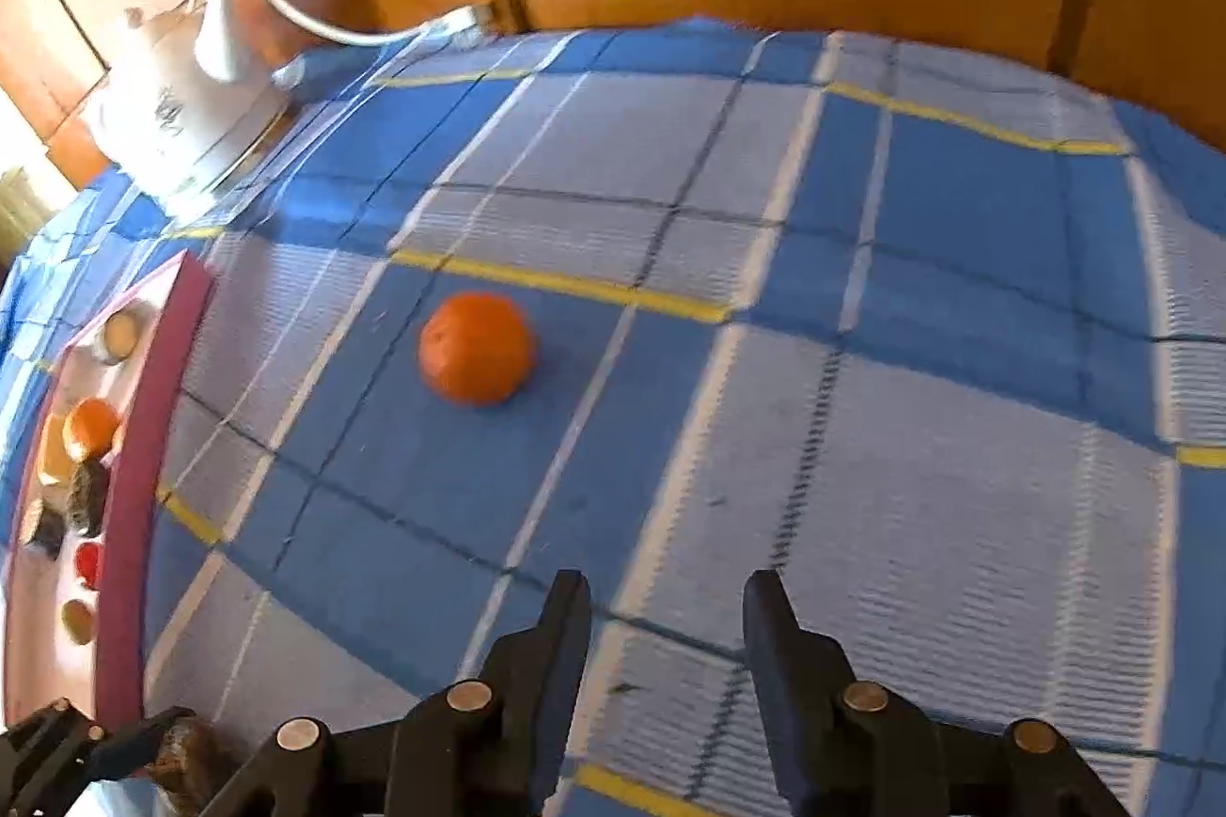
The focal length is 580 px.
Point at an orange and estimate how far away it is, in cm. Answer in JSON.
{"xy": [477, 350], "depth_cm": 17.8}
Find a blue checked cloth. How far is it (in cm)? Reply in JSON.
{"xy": [1066, 422], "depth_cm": 16.2}
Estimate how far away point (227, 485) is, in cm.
20.1
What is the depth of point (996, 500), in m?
0.157
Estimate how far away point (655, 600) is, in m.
0.162
